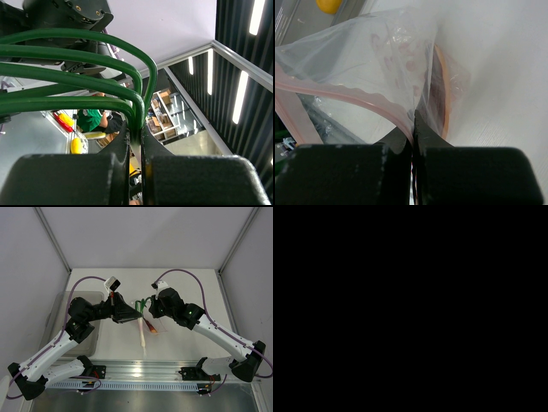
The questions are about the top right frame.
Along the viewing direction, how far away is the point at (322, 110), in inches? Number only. 18.9
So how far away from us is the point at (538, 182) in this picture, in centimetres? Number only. 2.9
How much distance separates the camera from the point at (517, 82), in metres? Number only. 0.351
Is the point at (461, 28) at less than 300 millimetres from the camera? No.
